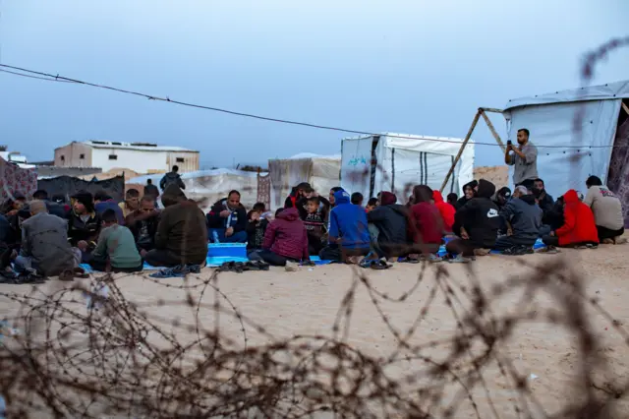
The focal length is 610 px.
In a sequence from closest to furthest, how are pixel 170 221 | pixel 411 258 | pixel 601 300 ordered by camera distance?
1. pixel 601 300
2. pixel 170 221
3. pixel 411 258

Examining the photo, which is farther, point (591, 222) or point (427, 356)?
point (591, 222)

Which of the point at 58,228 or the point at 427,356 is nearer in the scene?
the point at 427,356

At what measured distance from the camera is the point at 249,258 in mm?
8406

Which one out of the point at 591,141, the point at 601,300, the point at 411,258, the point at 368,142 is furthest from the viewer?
the point at 368,142

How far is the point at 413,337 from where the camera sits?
182 inches

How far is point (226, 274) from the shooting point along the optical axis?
7.44 meters

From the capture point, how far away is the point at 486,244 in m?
9.09

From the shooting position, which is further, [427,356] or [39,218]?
[39,218]

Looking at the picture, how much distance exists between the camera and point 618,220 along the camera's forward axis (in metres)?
10.0

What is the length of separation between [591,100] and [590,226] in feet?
10.6

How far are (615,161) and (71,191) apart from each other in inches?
600

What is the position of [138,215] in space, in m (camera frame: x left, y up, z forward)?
(2.40, -0.09, 8.25)

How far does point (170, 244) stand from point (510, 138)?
28.1ft

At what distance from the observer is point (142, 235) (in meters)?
8.21

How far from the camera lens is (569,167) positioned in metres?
12.2

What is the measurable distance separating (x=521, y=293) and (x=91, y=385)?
452 centimetres

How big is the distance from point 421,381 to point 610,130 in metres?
9.67

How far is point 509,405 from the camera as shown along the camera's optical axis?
321 centimetres

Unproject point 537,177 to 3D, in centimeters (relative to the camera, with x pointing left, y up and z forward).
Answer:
(-415, 60, 1131)

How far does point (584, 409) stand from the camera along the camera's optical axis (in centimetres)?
206

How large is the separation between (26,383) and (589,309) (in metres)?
4.65

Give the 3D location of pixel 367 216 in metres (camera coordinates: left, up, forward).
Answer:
(-0.77, -0.11, 8.90)
